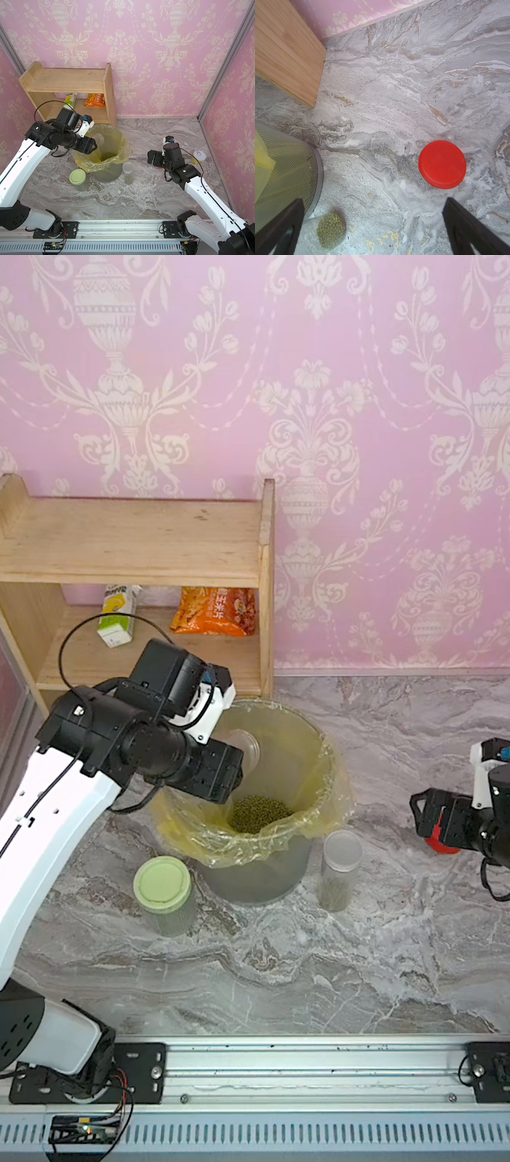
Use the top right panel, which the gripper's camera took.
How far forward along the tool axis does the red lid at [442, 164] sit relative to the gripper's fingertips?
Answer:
11.0cm forward.
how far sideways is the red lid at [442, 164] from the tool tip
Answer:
10.7cm right, roughly.
